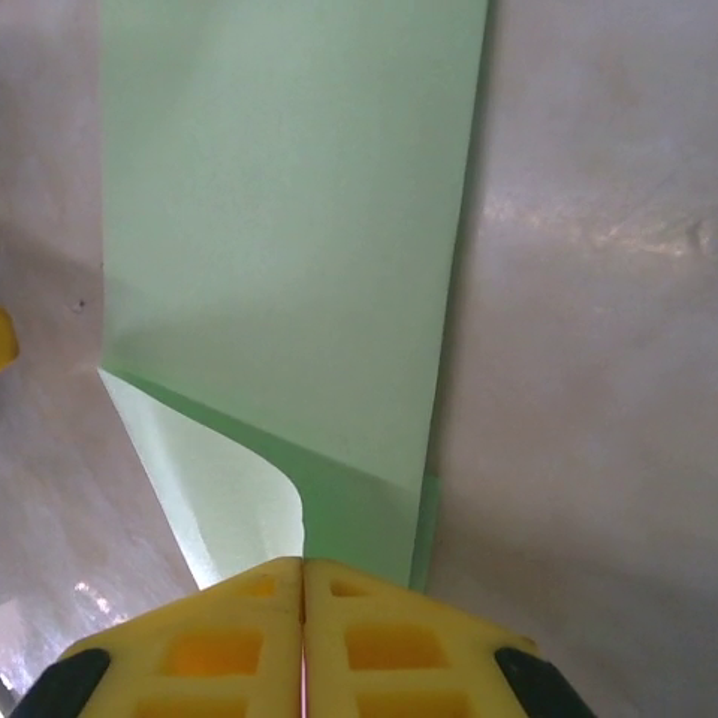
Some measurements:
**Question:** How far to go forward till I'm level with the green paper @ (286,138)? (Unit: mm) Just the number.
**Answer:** 49

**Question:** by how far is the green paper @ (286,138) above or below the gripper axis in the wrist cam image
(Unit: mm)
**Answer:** 63 up

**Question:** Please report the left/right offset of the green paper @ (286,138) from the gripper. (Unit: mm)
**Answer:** 3 to the left

